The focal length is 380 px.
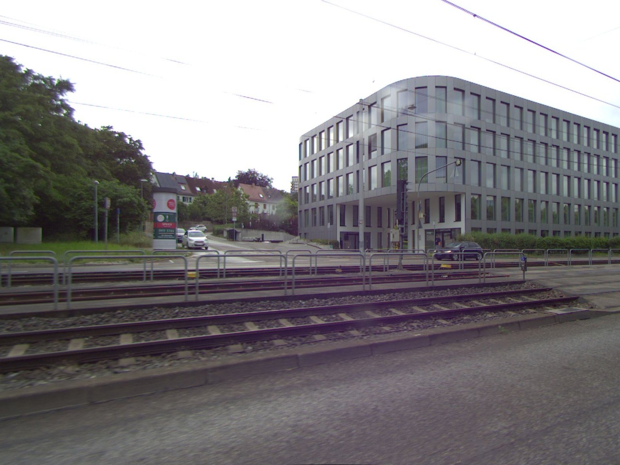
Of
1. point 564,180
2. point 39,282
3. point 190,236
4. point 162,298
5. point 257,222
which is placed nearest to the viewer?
point 162,298

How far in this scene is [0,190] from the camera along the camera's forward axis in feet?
63.7

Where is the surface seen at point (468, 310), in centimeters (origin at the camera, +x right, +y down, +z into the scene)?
(322, 152, 754)

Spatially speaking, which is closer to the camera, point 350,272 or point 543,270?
point 350,272

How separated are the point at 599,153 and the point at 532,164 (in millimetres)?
16056

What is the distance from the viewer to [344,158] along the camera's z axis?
49.4 m

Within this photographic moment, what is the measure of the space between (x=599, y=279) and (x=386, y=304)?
9.22 meters

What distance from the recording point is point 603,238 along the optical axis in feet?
141

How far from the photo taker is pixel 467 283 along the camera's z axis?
11.2 meters

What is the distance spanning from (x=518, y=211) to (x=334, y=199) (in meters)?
23.0

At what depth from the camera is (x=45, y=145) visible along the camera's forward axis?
28.8 metres

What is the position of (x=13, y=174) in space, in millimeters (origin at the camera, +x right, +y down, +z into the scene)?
(-15050, -2838, 20517)

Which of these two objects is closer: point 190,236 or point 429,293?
point 429,293

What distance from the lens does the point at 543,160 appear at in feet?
153

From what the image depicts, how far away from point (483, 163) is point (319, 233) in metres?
23.9

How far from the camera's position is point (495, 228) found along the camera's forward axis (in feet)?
137

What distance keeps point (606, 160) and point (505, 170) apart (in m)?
22.7

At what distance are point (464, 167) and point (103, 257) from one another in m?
34.2

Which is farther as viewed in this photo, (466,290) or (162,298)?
(466,290)

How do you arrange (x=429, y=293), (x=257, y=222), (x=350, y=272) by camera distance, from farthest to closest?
(x=257, y=222), (x=350, y=272), (x=429, y=293)

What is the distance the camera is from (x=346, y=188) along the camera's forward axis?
49213mm

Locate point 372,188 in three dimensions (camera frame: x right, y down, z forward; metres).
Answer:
(7.24, -4.83, 43.77)

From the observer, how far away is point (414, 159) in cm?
3931
